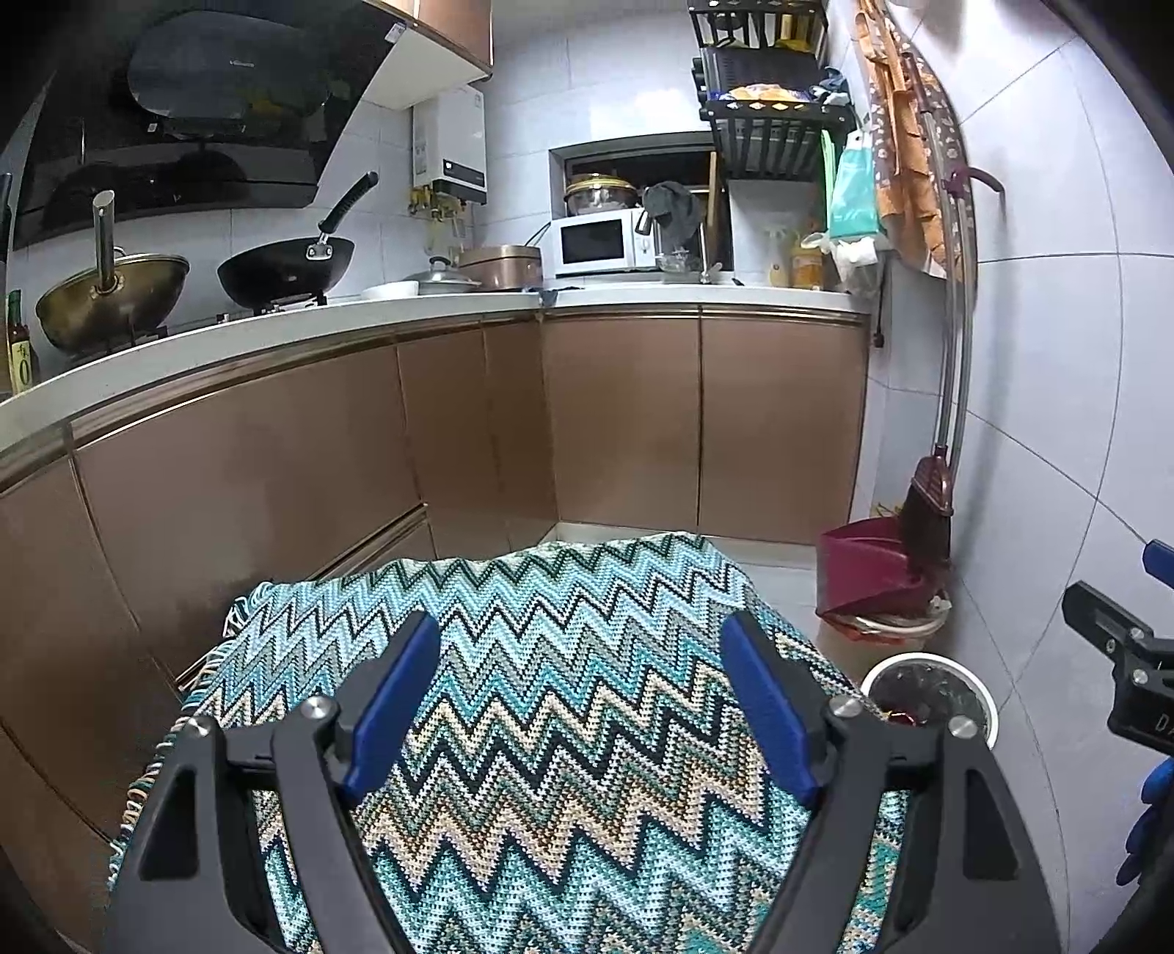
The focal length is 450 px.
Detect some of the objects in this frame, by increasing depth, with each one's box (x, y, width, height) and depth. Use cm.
1. brown broom: [898, 443, 56, 131], 60.3 cm
2. black frying pan: [218, 171, 161, 142], 63.6 cm
3. teal plastic bag: [827, 131, 54, 108], 66.4 cm
4. dark red dustpan: [817, 517, 125, 100], 71.9 cm
5. white water heater: [412, 85, 75, 120], 123.0 cm
6. white microwave: [550, 207, 110, 70], 151.3 cm

